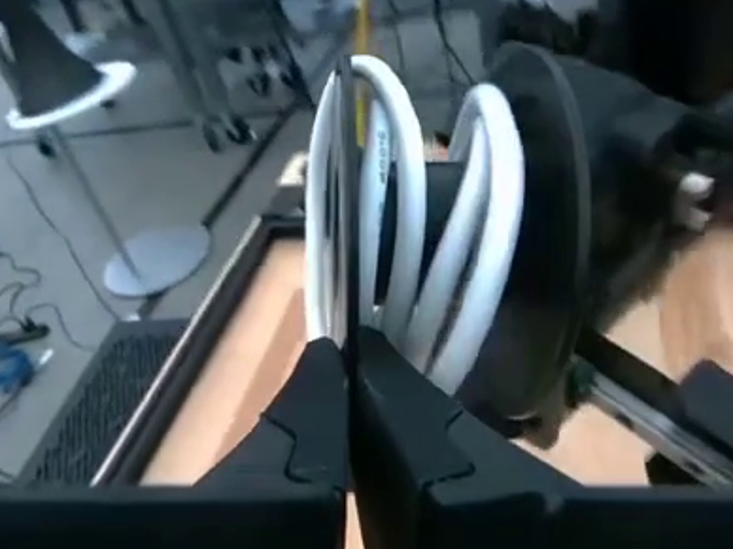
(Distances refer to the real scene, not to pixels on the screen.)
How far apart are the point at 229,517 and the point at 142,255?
87.05 inches

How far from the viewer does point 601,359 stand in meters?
0.187

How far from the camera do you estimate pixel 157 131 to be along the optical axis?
9.747 ft

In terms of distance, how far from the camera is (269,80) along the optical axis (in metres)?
2.968

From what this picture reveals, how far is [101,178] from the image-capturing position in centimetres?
270.1

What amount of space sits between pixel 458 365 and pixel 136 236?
226.4cm

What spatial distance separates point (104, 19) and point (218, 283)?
10.883 feet

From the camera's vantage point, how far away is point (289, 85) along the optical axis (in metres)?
2.988

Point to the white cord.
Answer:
[407,221]

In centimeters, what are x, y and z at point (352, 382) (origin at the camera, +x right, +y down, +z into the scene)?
(-0.2, 1.6, 8.9)

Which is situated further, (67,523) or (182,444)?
(182,444)

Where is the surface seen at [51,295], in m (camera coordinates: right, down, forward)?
(-1.111, 0.074, 2.037)

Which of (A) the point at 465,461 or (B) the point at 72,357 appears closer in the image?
(A) the point at 465,461

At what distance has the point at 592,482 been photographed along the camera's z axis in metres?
0.395

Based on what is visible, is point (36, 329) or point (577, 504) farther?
point (36, 329)

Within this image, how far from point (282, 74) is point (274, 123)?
37.9 centimetres

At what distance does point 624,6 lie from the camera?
19.3 centimetres

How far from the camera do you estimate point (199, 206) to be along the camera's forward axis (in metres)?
2.292
